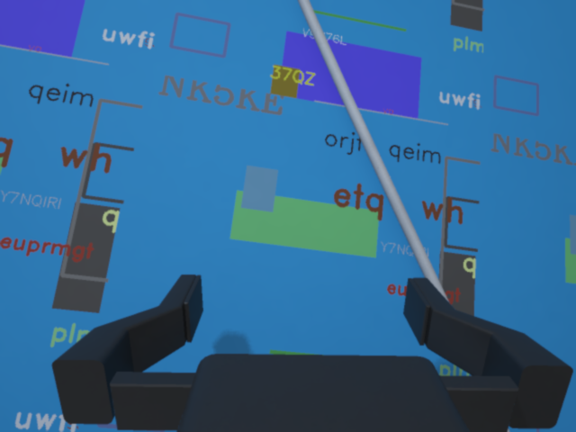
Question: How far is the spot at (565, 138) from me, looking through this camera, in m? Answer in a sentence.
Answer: The camera is separated from the spot at (565, 138) by 0.247 meters.

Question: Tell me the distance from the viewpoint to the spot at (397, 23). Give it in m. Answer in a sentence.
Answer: Judging by eye, the spot at (397, 23) is 0.243 meters from the camera.

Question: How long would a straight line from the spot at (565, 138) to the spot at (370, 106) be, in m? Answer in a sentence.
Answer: The vector from the spot at (565, 138) to the spot at (370, 106) has a length of 0.135 meters.

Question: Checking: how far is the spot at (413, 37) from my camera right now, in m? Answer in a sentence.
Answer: The range from the camera to the spot at (413, 37) is 0.243 meters.

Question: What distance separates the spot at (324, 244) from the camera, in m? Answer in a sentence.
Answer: The spot at (324, 244) has a depth from the camera of 0.213 meters.

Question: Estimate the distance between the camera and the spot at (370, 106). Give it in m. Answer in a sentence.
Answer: Judging by eye, the spot at (370, 106) is 0.231 meters from the camera.

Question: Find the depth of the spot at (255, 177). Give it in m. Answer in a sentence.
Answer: The range from the camera to the spot at (255, 177) is 0.214 meters.

